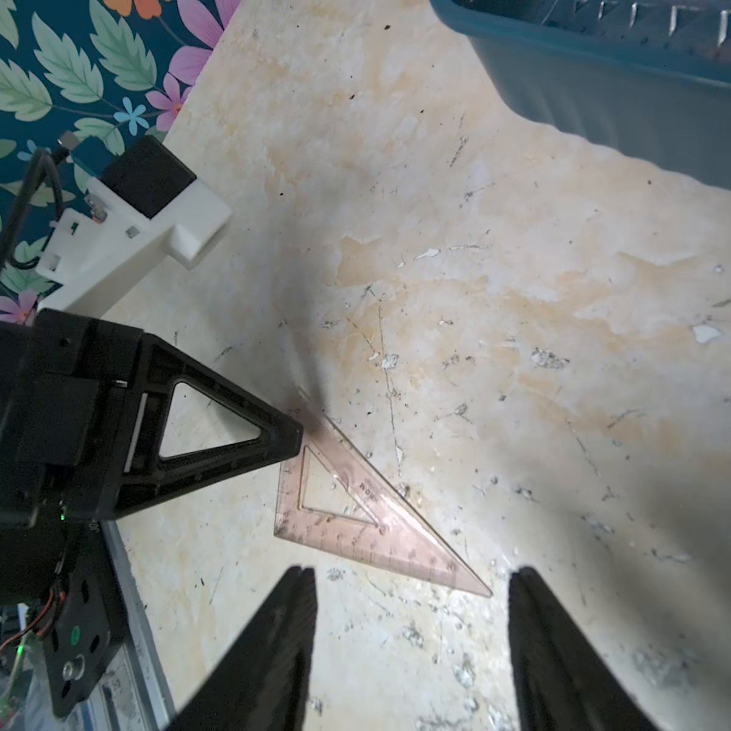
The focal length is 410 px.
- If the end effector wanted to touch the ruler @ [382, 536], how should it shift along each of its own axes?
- left: 0.009 m, then down: 0.062 m, then forward: 0.068 m
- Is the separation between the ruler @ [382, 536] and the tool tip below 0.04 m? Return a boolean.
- false
